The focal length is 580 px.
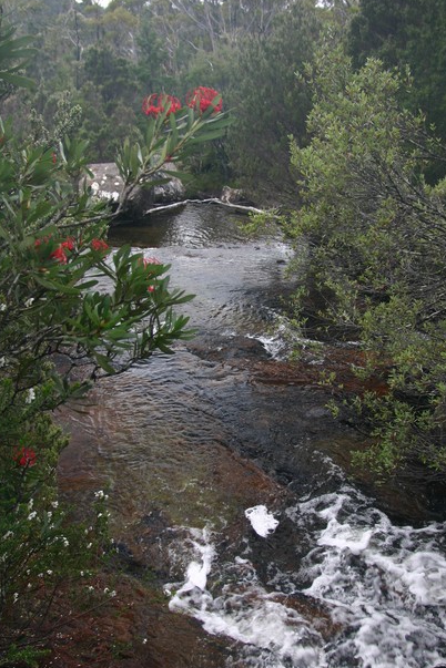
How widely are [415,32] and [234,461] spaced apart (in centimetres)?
1103

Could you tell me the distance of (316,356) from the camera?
29.8ft

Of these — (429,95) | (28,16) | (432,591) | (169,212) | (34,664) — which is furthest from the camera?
(28,16)

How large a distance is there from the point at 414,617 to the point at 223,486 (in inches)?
91.3

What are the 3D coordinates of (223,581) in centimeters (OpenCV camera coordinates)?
(1, 213, 493)

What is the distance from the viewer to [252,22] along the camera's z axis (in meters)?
41.2

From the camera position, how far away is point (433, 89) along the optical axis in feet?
38.5

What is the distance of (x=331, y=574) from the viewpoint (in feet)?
16.5

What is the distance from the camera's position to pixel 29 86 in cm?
314

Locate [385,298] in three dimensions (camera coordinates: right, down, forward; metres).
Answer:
(2.85, -0.62, 10.06)

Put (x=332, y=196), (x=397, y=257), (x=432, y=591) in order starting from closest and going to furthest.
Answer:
(x=432, y=591) → (x=397, y=257) → (x=332, y=196)

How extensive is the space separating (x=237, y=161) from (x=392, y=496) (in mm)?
12458

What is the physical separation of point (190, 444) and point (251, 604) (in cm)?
247

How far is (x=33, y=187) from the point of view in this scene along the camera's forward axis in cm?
306

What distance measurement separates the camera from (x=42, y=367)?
4449 mm

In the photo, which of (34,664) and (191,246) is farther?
(191,246)

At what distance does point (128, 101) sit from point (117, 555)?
31.8 m

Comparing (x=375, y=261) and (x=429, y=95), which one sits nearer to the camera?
(x=375, y=261)

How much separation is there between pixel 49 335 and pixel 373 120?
545 cm

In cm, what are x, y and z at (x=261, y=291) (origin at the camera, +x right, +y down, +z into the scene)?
(83, -90, 1243)

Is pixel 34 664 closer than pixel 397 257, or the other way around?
pixel 34 664

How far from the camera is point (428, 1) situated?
12925 mm

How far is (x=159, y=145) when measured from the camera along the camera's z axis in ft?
11.0
